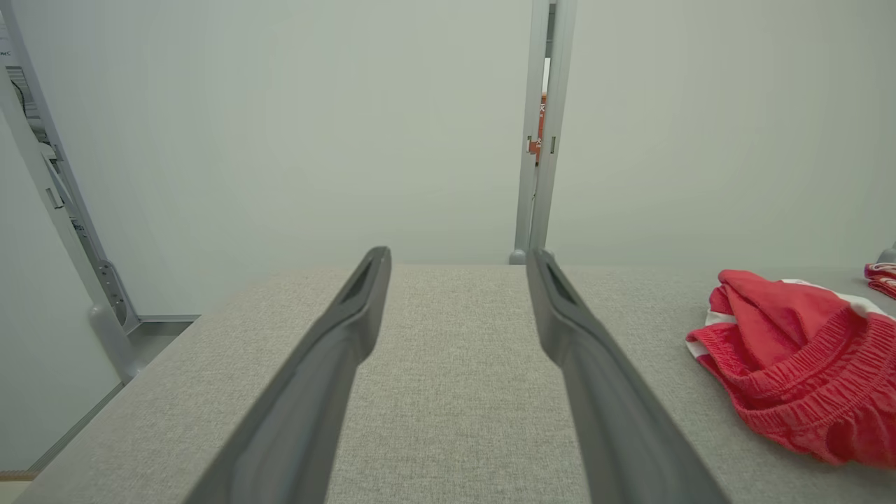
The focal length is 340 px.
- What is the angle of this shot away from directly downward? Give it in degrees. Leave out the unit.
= 62
